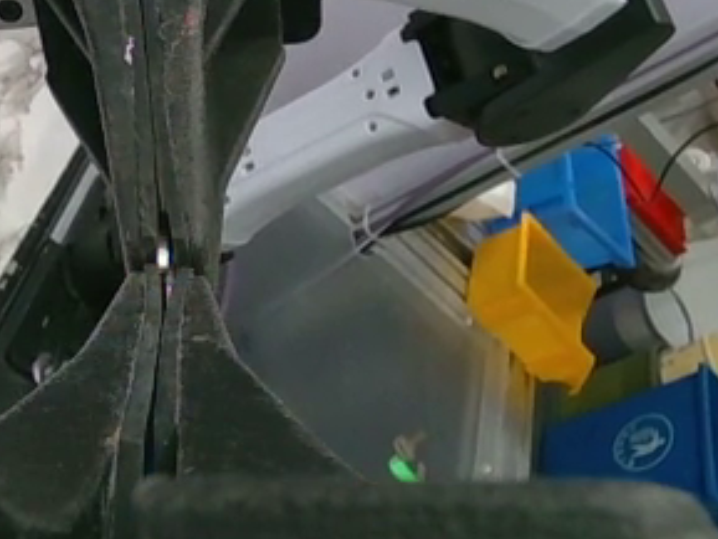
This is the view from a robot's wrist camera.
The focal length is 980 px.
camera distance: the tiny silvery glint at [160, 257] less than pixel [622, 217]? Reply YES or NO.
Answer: YES
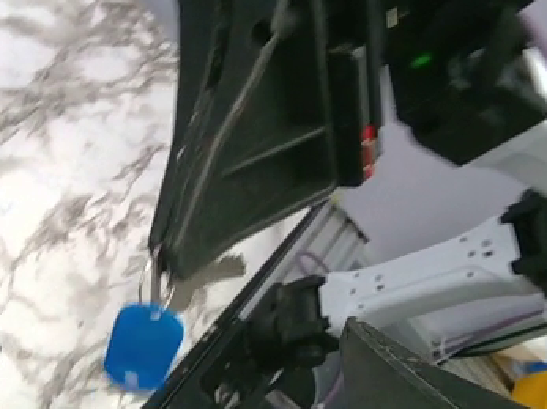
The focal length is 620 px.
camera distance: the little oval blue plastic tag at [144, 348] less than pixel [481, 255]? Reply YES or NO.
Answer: YES
